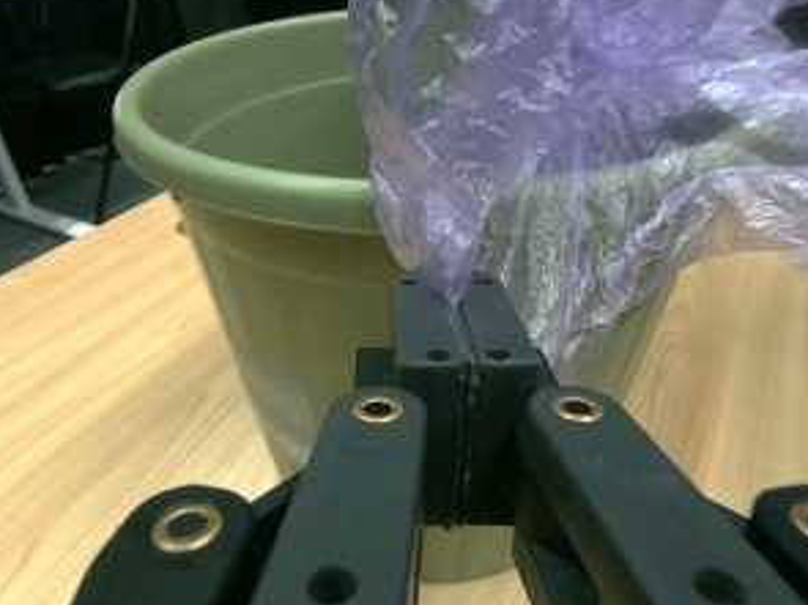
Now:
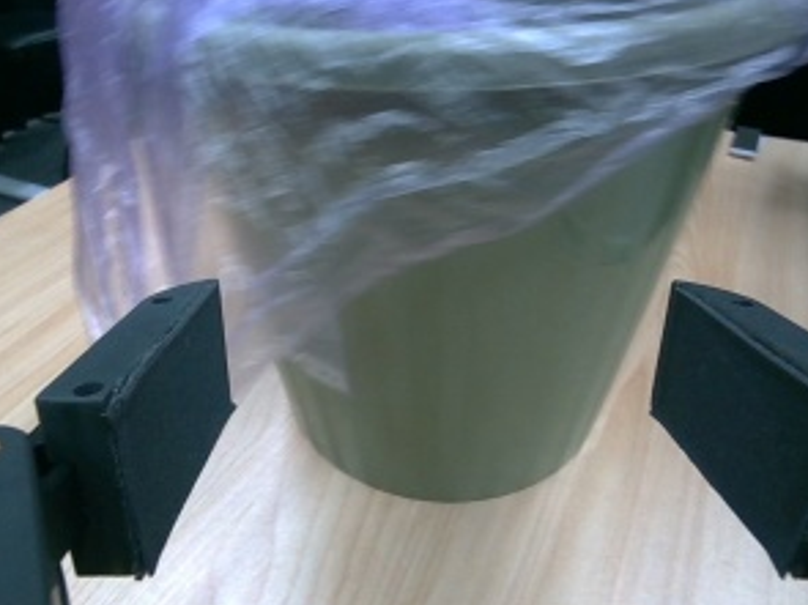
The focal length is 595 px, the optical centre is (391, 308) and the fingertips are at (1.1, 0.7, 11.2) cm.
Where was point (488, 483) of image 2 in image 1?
[461, 569]
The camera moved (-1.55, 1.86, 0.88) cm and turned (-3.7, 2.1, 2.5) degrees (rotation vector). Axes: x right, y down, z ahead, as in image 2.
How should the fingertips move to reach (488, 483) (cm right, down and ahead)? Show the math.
In image 1: (461, 569)
Lens distortion: small
With the camera's turn undone = (461, 569) rotated by (3.7, -2.1, -2.5) degrees = (448, 521)
Parallax in x = 448 - 488 = -40 px
Pixels from centre = 448 - 391 = 57 px
Depth = (focal length * move right - pixels from centre * move ahead) / parallax = (595 * (-1.55) - 57 * 0.88) / (-40) = (-922.25 - 50.16) / (-40) = -972.41 / (-40) = 24.3 cm
Right of the camera = (x - centre x) * depth / focal length = (488 - 391) * 24.3 / 595 = 4.0 cm
Down from the camera = (y - centre y) * depth / focal length = (483 - 308) * 24.3 / 595 = 7.1 cm
From the fingertips = (right, down, depth) - fingertips = (4.0, 7.1, 24.3) - (1.1, 0.7, 11.2) = (2.9, 6.4, 13.1) cm
If I closed now, would that point be between the fingertips? no
